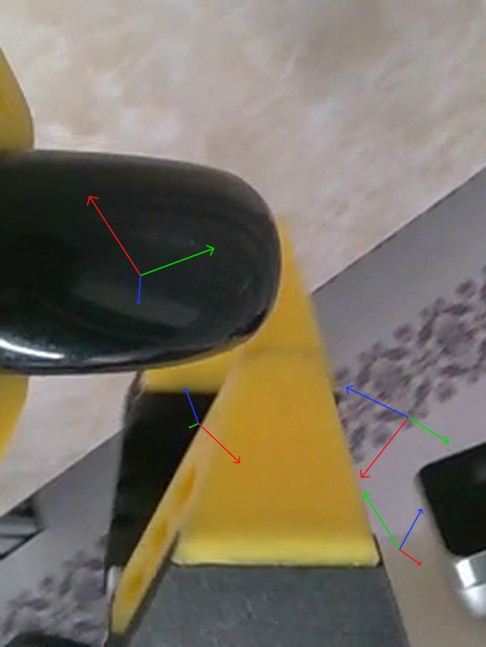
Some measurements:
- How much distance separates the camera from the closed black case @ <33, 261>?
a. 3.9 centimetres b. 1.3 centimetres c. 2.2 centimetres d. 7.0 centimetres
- d
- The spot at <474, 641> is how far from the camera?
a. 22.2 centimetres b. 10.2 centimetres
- a
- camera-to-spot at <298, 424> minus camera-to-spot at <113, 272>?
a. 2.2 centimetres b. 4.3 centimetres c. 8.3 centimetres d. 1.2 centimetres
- c
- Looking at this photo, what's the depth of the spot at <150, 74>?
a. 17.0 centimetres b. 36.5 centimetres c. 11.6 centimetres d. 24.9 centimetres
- b
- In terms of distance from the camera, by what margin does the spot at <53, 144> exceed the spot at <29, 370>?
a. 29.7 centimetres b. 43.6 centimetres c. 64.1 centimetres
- a
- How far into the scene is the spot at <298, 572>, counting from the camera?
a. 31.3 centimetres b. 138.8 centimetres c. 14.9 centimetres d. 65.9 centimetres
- c
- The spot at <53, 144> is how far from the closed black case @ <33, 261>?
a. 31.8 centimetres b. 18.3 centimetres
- a
